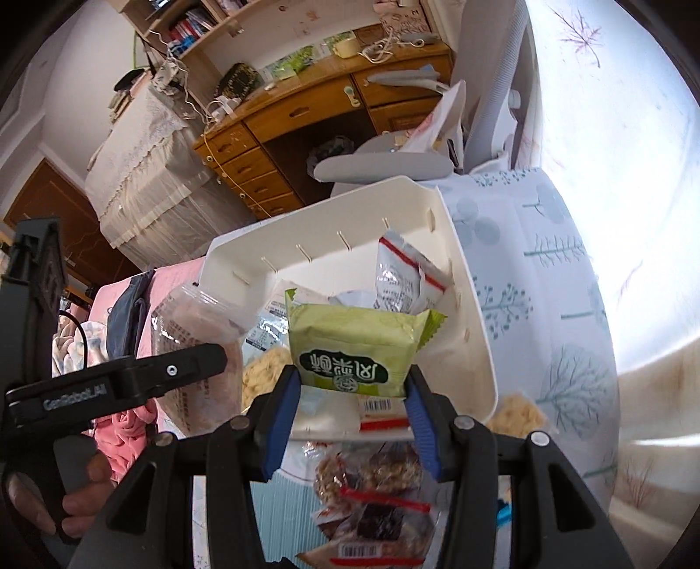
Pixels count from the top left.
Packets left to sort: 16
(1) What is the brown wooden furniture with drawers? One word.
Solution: Desk
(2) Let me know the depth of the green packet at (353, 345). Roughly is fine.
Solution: It's roughly 10 centimetres from the lens.
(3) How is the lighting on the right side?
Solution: Very bright, overexposed
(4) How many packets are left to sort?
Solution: 16 packets
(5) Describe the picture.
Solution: A gripper holds a green snack packet over a white bin of packaged snacks in a room with a bed and a wooden desk.
